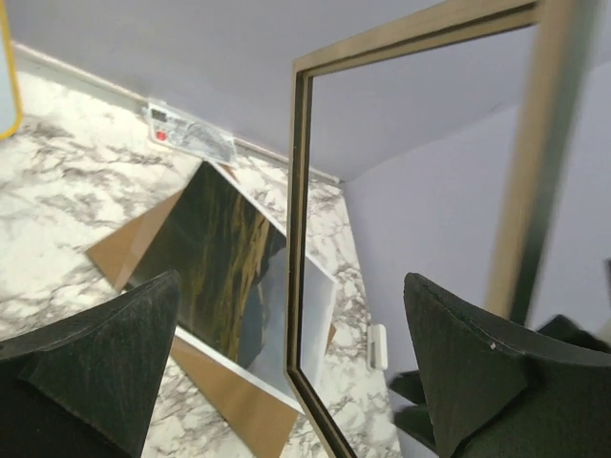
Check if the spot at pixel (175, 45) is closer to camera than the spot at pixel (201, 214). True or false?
True
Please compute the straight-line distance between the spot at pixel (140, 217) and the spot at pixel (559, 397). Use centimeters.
52.6 centimeters
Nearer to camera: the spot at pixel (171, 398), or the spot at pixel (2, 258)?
The spot at pixel (2, 258)
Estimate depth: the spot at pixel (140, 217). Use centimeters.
50.7 centimeters
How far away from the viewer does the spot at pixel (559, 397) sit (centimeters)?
5.8 centimeters
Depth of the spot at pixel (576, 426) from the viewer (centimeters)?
5.8 centimeters
